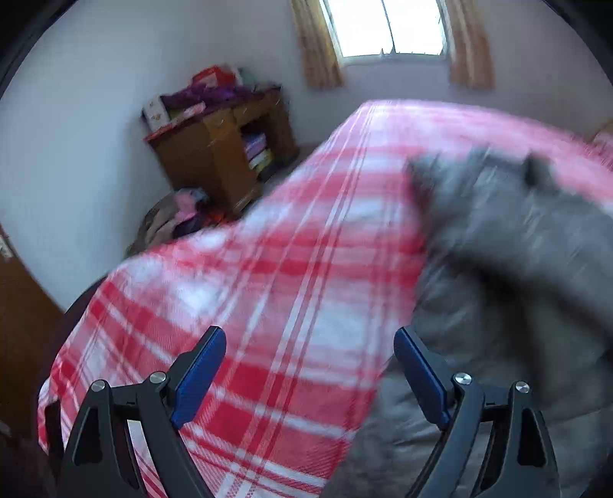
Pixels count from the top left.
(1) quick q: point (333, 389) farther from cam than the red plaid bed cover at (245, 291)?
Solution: no
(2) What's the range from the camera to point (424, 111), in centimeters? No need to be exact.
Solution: Point (424, 111) lies at roughly 69 centimeters from the camera.
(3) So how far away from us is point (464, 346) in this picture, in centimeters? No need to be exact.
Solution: The distance between the lens and point (464, 346) is 12 centimeters.
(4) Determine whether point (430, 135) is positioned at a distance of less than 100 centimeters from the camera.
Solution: yes
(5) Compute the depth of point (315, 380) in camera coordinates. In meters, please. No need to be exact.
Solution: From where the picture was taken, point (315, 380) is about 0.16 meters away.
